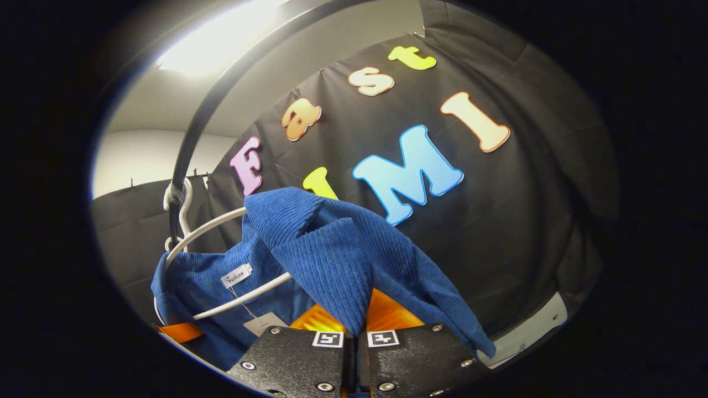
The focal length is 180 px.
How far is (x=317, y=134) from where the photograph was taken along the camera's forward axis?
69.8cm

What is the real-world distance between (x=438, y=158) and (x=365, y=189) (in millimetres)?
297

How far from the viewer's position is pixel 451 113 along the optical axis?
540 mm

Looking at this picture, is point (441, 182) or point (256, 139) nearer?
point (441, 182)

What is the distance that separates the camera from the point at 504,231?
0.463 metres

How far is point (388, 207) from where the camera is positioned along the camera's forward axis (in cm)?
61.3

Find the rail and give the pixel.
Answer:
(220, 94)

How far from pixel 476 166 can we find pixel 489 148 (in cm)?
11.3

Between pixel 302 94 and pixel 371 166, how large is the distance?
0.579 meters

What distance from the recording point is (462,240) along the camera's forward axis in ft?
1.707

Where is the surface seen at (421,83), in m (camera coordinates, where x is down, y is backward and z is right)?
(-0.595, -0.566, 0.290)

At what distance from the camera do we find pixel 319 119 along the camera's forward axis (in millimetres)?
693

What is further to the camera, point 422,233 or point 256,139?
point 256,139

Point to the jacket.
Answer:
(337,249)

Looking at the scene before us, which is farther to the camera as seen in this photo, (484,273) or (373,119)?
(373,119)

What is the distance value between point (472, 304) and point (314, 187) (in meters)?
0.837

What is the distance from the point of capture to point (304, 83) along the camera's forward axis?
70.9 cm

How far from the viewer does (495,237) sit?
1.562ft

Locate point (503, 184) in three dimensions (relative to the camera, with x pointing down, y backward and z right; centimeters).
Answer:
(-7.5, -47.5, 53.9)
